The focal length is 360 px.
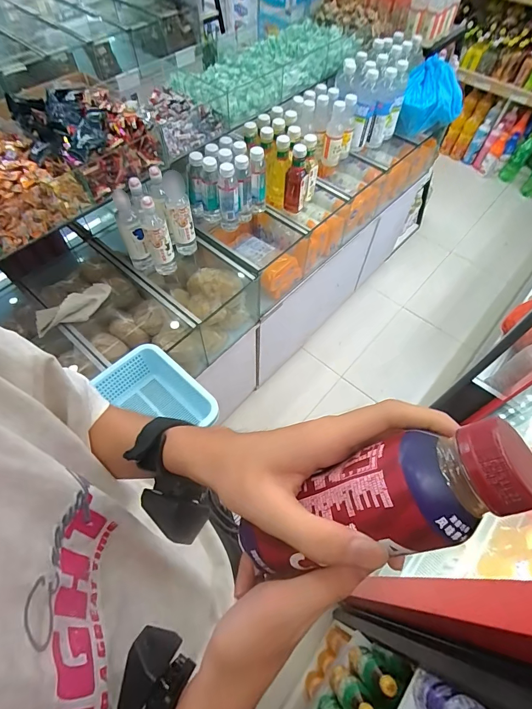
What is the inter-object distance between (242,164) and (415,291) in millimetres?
1398

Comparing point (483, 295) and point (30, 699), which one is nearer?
point (30, 699)

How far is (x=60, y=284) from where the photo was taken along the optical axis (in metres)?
1.108

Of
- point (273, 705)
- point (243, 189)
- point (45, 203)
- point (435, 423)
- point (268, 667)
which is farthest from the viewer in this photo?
point (273, 705)

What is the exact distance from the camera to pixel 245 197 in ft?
3.632

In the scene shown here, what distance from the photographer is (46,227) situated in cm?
87.5

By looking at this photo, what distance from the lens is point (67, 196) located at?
2.843ft

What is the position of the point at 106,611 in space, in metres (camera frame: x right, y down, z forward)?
(-0.121, 0.195, 0.276)

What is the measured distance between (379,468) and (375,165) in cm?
155.9

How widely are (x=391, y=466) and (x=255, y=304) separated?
39.46 inches

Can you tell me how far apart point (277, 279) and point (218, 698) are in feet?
3.521

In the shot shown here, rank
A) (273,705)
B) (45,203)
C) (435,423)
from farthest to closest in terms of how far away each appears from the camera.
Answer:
(273,705) > (45,203) > (435,423)

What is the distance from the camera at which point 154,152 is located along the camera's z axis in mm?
979

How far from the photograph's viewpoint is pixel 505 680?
42.6 centimetres

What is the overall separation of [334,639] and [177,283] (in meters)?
1.231

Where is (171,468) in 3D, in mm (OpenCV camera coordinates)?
(-73, 89, 281)

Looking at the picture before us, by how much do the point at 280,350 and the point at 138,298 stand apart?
80.7cm

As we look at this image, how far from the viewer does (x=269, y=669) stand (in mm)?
212

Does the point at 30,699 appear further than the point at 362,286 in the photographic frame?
No

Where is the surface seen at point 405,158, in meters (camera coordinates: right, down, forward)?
(0.545, -0.770, 1.420)

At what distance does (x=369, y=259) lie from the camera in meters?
2.013

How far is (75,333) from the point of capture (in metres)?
0.950

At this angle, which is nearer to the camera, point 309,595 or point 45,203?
point 309,595
